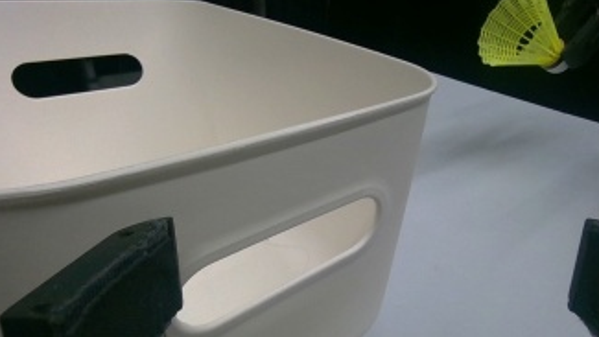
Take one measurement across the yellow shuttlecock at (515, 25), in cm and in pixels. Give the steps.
Actual size ≈ 5.4 cm
Opposite edges: (484, 24), (554, 27)
Apparent size = √((554 - 484)² + (27 - 24)²) = 70 px
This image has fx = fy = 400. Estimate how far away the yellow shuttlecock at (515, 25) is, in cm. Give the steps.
Distance = focal length × actual size / apparent size = 400 × 5.4 / 70 = 30.9 cm
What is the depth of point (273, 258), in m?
0.286
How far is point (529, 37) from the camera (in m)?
0.326
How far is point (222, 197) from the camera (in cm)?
11.4
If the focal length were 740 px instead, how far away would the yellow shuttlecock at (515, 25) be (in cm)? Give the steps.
Distance = focal length × actual size / apparent size = 740 × 5.4 / 70 = 57.1 cm
